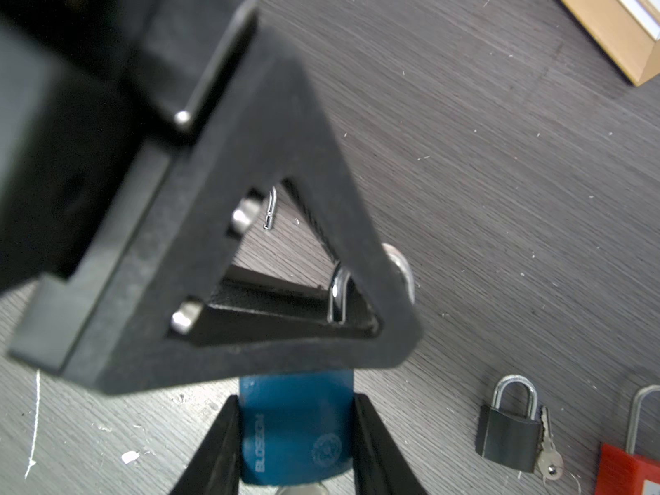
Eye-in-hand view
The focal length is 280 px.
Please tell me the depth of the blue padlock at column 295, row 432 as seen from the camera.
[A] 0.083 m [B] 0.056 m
[A]
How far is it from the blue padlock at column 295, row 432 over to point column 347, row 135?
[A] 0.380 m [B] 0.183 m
[B]
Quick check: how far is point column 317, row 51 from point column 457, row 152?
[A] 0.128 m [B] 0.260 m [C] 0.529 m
[A]
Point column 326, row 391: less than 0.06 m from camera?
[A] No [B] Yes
[A]
